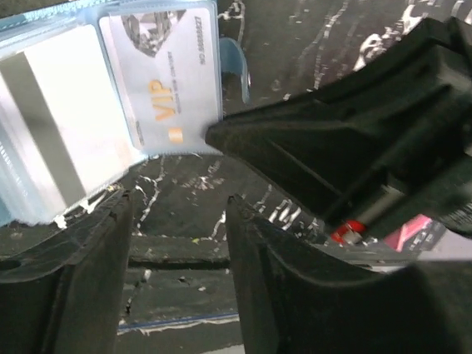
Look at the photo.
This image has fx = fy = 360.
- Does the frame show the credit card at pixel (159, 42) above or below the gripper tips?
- In the frame, the credit card at pixel (159, 42) is above the gripper tips.
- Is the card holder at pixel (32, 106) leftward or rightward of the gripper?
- Left.
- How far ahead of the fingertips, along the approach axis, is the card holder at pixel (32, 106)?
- 1.6 in more.
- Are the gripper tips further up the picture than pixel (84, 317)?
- Yep.
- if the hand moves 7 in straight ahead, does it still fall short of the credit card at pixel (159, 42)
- Nope
